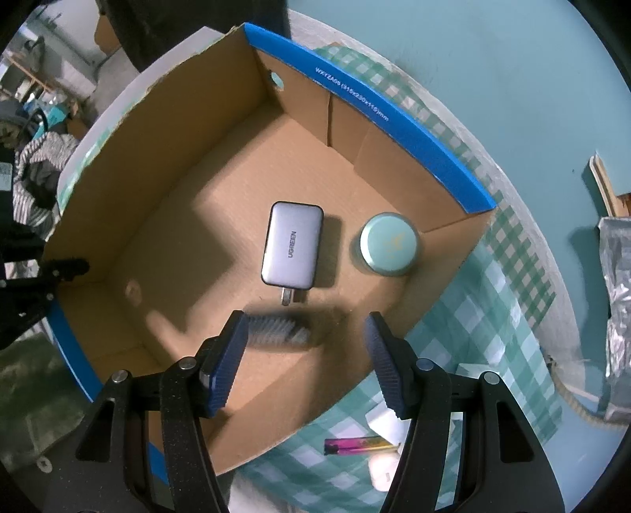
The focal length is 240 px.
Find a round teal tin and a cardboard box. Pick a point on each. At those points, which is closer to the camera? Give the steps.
Round teal tin: pixel (389, 244), depth ~ 15.5 cm
Cardboard box: pixel (398, 130), depth ~ 12.6 cm
Comparison: 12.6 < 15.5
Closer to the camera: cardboard box
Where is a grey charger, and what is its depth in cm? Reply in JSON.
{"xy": [293, 249], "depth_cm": 18.4}
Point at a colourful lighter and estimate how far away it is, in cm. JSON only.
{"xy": [357, 446], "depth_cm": 19.3}
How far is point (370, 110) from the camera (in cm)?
13.0
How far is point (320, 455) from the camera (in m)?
0.209
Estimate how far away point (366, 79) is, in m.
0.577
